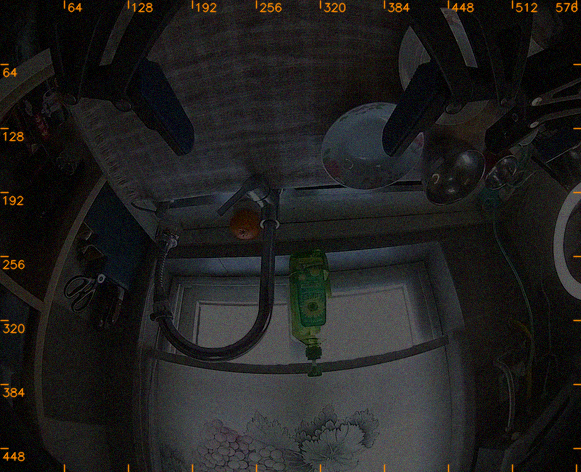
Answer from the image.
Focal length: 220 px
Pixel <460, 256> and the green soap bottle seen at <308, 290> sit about 0.438 m from each other.
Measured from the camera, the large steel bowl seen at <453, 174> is 0.355 m away.
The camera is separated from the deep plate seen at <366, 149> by 0.361 m.
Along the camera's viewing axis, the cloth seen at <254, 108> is 0.306 m out.
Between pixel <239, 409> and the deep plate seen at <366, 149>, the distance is 0.607 m.
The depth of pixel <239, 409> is 0.363 m.
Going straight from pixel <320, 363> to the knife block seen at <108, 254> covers 0.553 m.
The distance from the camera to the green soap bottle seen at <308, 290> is 0.450 m.
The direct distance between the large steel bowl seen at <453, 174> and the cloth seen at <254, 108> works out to 0.395 m.
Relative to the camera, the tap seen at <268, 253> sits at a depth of 0.362 m.
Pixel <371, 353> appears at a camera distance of 0.489 m.
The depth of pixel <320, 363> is 0.425 m.
